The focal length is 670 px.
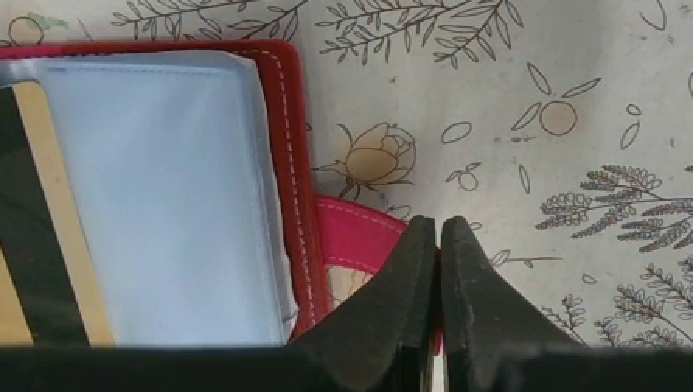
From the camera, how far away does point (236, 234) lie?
175 millimetres

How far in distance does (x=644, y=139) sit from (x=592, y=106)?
1.6 centimetres

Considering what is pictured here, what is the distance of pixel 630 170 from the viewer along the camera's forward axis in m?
0.16

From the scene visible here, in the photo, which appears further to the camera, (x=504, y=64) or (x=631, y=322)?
(x=631, y=322)

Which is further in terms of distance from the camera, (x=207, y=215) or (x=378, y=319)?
(x=207, y=215)

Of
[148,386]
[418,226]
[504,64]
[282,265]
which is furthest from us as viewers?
[282,265]

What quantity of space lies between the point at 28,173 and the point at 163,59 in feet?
0.16

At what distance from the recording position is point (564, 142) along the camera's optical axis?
6.46 inches

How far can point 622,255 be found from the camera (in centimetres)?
17.6

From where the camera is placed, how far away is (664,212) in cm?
16.8

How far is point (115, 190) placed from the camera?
0.18 meters

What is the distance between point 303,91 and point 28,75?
0.07m

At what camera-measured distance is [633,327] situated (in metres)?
0.19

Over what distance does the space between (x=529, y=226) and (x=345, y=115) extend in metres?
0.06

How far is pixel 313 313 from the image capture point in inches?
7.51

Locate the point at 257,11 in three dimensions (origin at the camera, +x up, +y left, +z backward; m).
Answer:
(0.044, 0.021, -0.161)

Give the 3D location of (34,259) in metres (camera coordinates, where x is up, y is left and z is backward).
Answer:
(-0.016, 0.080, -0.189)

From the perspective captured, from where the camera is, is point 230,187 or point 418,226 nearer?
point 418,226

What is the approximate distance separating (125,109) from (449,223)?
8.3 cm

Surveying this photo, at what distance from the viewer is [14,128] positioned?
0.569 ft

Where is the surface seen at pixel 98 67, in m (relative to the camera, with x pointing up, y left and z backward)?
(0.030, 0.057, -0.163)

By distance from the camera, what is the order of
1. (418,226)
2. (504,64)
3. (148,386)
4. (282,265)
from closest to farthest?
(148,386) → (418,226) → (504,64) → (282,265)
